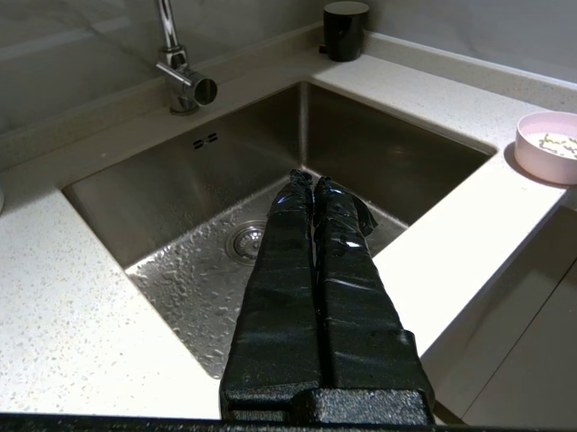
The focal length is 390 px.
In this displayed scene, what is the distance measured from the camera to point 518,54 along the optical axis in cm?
63.5

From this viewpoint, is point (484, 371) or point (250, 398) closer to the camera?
point (250, 398)

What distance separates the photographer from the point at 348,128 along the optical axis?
0.740m

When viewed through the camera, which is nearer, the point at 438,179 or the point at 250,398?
the point at 250,398

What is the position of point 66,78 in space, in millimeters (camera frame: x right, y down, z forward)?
(-330, -204, 567)

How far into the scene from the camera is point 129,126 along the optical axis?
2.071ft

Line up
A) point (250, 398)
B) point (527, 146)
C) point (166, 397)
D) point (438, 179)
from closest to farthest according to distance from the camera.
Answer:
point (250, 398), point (166, 397), point (527, 146), point (438, 179)

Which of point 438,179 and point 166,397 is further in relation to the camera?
point 438,179

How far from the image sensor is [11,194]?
1.640 feet

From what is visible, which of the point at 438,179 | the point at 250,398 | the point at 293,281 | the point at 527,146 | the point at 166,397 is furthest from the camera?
the point at 438,179

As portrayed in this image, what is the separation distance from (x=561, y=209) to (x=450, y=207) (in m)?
0.198

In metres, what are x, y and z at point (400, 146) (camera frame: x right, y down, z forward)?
(0.190, -0.118, 0.672)

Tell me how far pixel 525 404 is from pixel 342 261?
2.975 feet

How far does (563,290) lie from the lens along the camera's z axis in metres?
0.599

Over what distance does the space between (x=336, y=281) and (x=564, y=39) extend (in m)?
0.688

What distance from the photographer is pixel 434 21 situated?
0.699m

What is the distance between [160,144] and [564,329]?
2.295 feet

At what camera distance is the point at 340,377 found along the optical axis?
0.070 m

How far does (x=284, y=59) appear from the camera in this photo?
31.56 inches

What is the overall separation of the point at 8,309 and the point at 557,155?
61.5 centimetres

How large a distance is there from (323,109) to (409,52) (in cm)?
18.7

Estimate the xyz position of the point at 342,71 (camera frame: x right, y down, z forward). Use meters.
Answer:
(0.103, -0.278, 0.759)

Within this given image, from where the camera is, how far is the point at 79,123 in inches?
23.49
